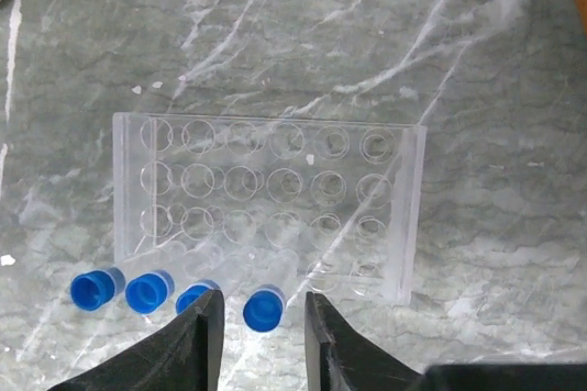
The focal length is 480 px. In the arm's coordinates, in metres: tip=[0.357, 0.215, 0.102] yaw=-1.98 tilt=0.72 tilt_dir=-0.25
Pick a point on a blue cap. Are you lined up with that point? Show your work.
Blue cap: pixel (97, 286)
Spot straight below the gripper: (271, 291)
Error right in the image ≈ -0.059 m
Error up in the image ≈ 0.002 m
Image right, in the arm's axes = (cos(yaw), sin(yaw)) = (cos(-1.98), sin(-1.98)) = (-0.398, -0.917)
Image up, in the arm's axes = (-sin(yaw), cos(yaw)) = (0.917, -0.398)
Move = error right * image right + error up * image up = -0.059 * (-0.398, -0.917) + 0.002 * (0.917, -0.398) = (0.025, 0.053) m
Target = tip + move = (0.357, 0.215) + (0.025, 0.053) = (0.382, 0.268) m
Length of the move = sqrt(0.025^2 + 0.053^2) = 0.059 m
Lined up (within 0.02 m)? 0.059 >= 0.02, so no
